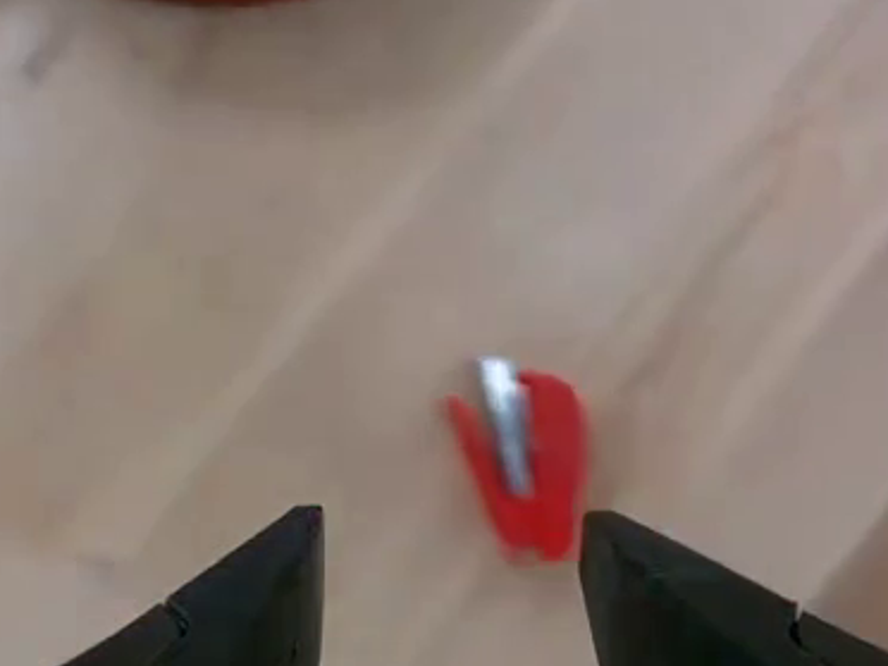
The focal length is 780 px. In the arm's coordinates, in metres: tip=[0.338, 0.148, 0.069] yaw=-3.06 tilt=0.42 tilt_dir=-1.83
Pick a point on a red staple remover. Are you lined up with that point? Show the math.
Red staple remover: pixel (523, 457)
Going straight down, the gripper lands at: (392, 524)
Gap right in the picture ≈ 0.025 m
Gap up in the picture ≈ 0.015 m
Picture right, in the arm's axes = (cos(yaw), sin(yaw)) = (cos(-3.06), sin(-3.06)) = (-0.997, -0.082)
Picture up, in the arm's axes = (-sin(yaw), cos(yaw)) = (0.082, -0.997)
Move = gap right × picture right + gap up × picture up = 0.025 × (-0.997, -0.082) + 0.015 × (0.082, -0.997) = (-0.024, -0.017) m
Goal = tip + move = (0.338, 0.148) + (-0.024, -0.017) = (0.314, 0.131) m
Distance to move = √((-0.024)² + (-0.017)²) = 0.029 m
Lined up (within 0.02 m)? 0.029 ≥ 0.02, so no
